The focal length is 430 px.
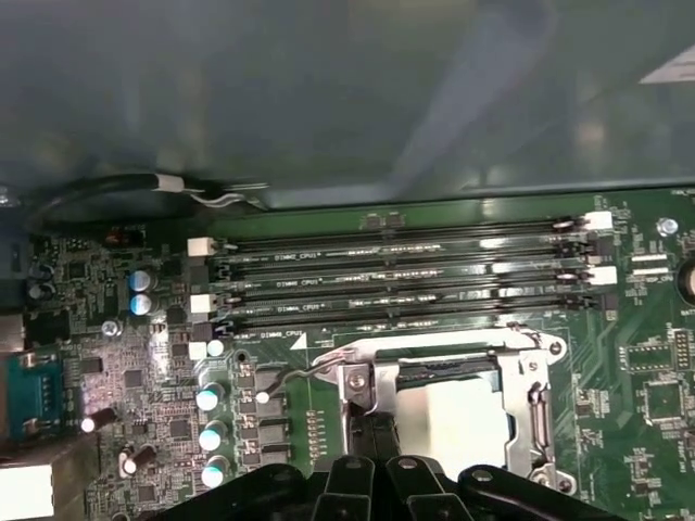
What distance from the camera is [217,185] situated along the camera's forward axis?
0.142 metres

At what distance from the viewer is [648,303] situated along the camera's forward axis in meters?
0.177

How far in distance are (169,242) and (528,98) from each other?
0.455 ft

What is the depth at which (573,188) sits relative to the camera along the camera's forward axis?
17.0 cm

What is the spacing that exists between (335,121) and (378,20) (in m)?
0.035

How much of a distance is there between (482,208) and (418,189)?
0.106 feet

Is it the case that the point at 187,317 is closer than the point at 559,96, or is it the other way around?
the point at 559,96

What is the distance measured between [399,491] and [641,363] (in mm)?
136

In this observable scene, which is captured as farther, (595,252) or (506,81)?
(595,252)

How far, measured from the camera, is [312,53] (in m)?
0.064

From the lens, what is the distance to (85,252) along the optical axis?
168 mm

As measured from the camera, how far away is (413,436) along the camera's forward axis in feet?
0.545

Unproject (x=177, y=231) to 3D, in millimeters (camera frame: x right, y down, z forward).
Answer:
(-66, -13, 170)

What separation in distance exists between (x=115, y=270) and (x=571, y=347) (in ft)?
0.611

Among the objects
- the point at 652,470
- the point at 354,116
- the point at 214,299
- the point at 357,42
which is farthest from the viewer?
the point at 652,470

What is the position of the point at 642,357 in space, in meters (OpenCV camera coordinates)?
(0.123, 0.038, 0.177)

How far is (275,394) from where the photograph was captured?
0.166 meters

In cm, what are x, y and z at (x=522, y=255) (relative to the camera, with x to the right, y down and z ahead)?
(7.1, -0.4, 17.3)

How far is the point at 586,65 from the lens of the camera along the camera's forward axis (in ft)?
0.225

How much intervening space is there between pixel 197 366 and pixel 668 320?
0.636 ft

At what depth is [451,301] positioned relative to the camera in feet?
0.565

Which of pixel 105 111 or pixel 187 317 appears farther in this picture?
pixel 187 317

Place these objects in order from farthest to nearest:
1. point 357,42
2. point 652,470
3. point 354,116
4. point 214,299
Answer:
point 652,470 > point 214,299 > point 354,116 > point 357,42
